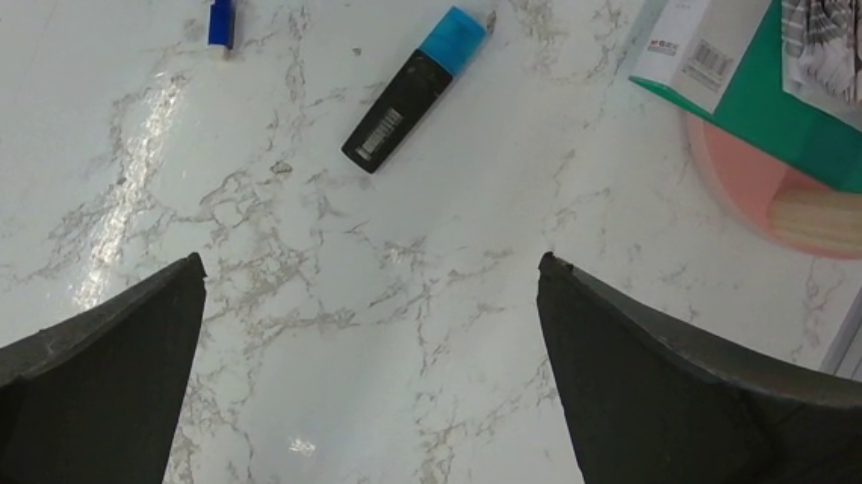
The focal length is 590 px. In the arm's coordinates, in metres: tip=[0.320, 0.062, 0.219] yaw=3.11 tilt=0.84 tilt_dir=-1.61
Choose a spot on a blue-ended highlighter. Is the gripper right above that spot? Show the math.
Blue-ended highlighter: at (455, 40)
Spot straight below the gripper: (368, 218)
Error right in the image ≈ 0.050 m
Error up in the image ≈ 0.102 m
Image right, in the arm's axes = (cos(yaw), sin(yaw)) = (cos(3.11), sin(3.11)) = (-1.000, 0.032)
Image up, in the arm's axes = (-sin(yaw), cos(yaw)) = (-0.032, -1.000)
Move = error right × image right + error up × image up = 0.050 × (-1.000, 0.032) + 0.102 × (-0.032, -1.000) = (-0.053, -0.100) m
Target = tip + move = (0.320, 0.062) + (-0.053, -0.100) = (0.267, -0.038) m
Length of the move = √((-0.053)² + (-0.100)²) = 0.113 m
Lined up (within 0.02 m)? 0.113 ≥ 0.02, so no
